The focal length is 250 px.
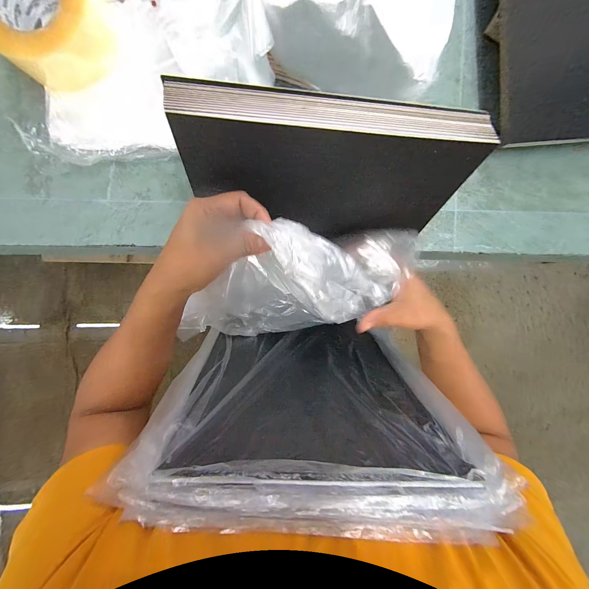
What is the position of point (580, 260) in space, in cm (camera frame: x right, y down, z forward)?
(142.5, -17.2, 125.1)

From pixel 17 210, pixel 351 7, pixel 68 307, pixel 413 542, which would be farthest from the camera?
pixel 68 307

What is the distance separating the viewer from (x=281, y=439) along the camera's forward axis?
0.22m

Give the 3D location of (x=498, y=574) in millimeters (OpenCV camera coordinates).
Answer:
(139, 192, 172)

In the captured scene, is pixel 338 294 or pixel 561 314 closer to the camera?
pixel 338 294

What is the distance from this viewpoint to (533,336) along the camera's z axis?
1335mm

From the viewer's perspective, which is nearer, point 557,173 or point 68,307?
point 557,173

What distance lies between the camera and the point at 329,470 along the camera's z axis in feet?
0.63

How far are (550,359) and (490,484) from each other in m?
1.74

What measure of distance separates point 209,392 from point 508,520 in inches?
10.31

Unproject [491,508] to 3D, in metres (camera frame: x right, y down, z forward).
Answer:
(0.146, 0.158, 0.186)

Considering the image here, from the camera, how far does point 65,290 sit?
123.2cm

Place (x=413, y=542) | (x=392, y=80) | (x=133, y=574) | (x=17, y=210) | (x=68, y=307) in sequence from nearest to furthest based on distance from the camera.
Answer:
(x=133, y=574) < (x=413, y=542) < (x=392, y=80) < (x=17, y=210) < (x=68, y=307)

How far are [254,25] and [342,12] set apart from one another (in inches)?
3.63

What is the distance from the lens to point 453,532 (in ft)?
0.60

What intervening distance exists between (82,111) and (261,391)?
16.79 inches

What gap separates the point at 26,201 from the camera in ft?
1.19

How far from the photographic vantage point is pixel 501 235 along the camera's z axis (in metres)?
0.39

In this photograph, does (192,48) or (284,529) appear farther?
(192,48)

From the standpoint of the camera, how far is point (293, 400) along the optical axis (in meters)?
0.26

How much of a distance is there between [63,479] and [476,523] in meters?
0.33

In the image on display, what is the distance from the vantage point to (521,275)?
1.25 meters

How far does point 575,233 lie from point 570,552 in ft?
1.36
